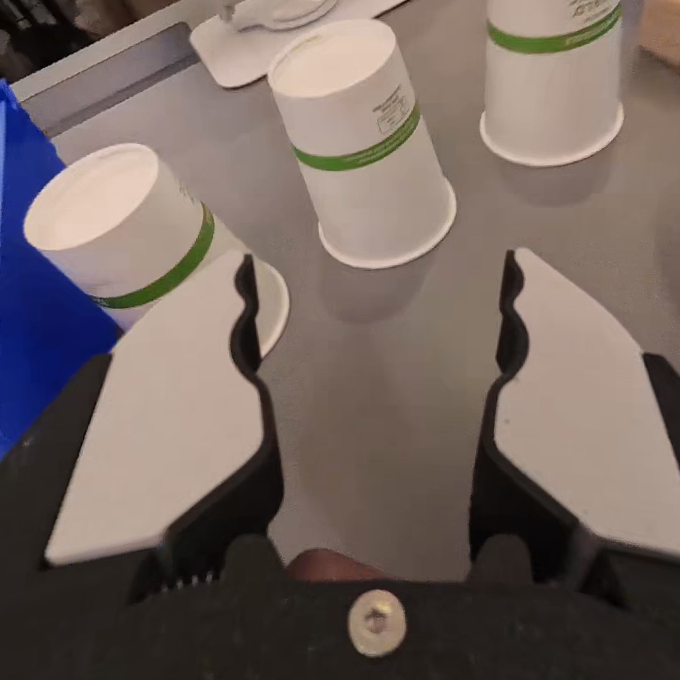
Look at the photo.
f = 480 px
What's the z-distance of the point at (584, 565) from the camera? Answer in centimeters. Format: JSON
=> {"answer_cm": 6.3}
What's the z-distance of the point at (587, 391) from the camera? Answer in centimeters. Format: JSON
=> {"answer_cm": 7.9}
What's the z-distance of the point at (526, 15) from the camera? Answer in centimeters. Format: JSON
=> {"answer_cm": 21.6}
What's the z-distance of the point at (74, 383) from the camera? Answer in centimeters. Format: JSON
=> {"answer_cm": 8.9}
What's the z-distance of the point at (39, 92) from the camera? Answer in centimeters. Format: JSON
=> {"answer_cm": 55.8}
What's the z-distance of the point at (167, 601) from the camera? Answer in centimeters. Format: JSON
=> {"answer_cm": 5.6}
